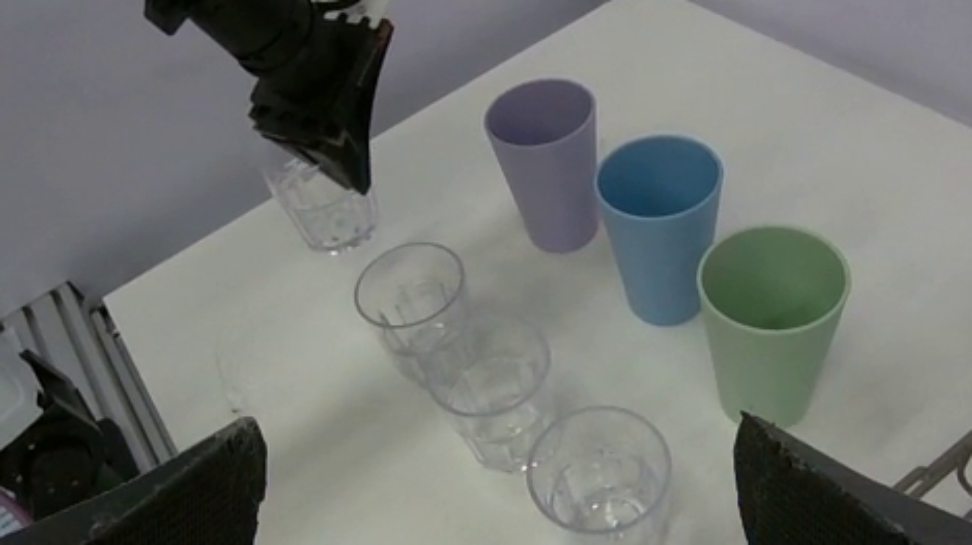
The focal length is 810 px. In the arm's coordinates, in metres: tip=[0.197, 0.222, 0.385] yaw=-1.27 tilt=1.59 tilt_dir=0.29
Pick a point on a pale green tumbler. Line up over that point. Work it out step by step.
Pale green tumbler: at (774, 282)
Where the gripper would land: below the picture
Offset right in the picture ≈ 0.129 m
Offset up in the picture ≈ 0.287 m
Picture right, in the arm's axes = (cos(yaw), sin(yaw)) = (cos(-1.27), sin(-1.27)) = (0.296, -0.955)
Picture up, in the arm's axes = (-sin(yaw), cos(yaw)) = (0.955, 0.296)
Move = offset right × picture right + offset up × picture up = 0.129 × (0.296, -0.955) + 0.287 × (0.955, 0.296) = (0.312, -0.038) m
New position = tip + move = (0.197, 0.222) + (0.312, -0.038) = (0.509, 0.184) m
Distance to move = √(0.312² + (-0.038)²) = 0.314 m
Already lined up (within 0.02 m)? 0.314 ≥ 0.02, so no
